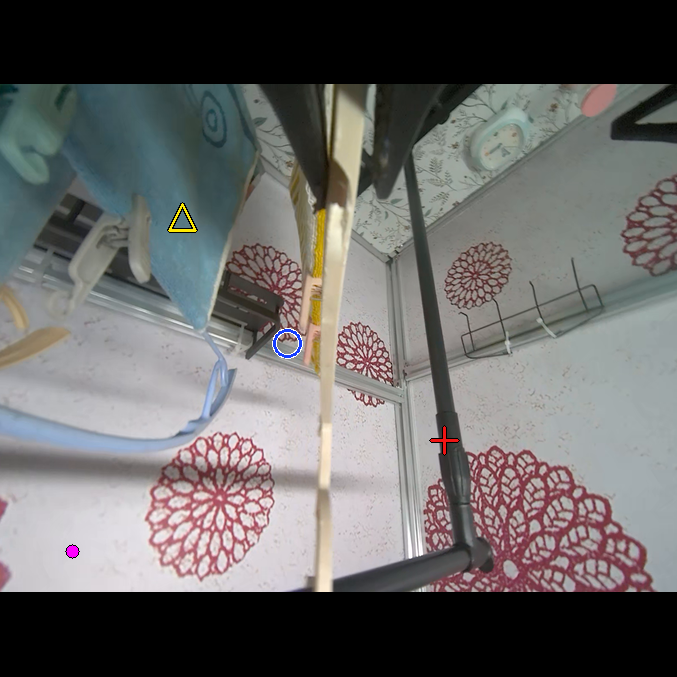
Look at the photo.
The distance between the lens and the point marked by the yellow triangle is 237 mm.
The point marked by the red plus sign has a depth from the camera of 333 mm.
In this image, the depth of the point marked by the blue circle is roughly 579 mm.
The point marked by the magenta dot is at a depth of 301 mm.
